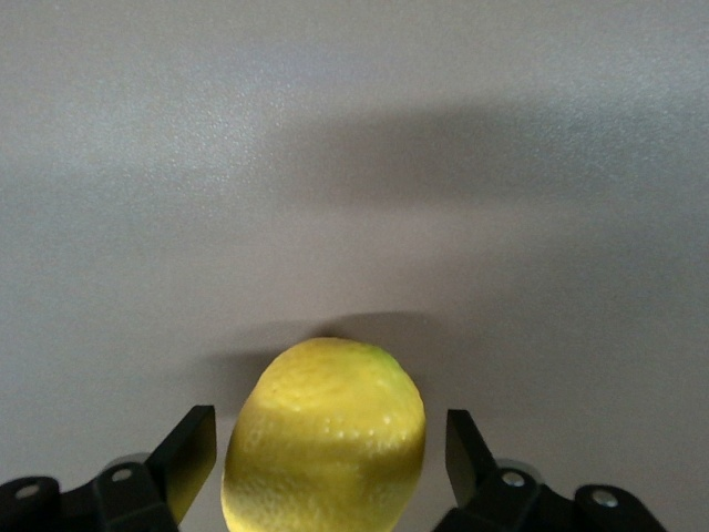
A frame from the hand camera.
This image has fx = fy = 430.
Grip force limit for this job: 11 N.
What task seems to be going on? Picking up a lemon
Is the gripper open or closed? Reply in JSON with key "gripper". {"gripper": "open"}
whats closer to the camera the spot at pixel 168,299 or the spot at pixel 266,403 the spot at pixel 266,403
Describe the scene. A yellow lemon with a slight green tinge near its top sits on a plain grey surface. Two black gripper fingers with visible screws are on either side of it. Soft shadows fall across the surface.
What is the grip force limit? The grip force limit is 11 N.
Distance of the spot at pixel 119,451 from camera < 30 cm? yes
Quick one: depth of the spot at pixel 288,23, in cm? ~13.8 cm
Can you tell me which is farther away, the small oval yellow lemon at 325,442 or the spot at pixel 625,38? the spot at pixel 625,38
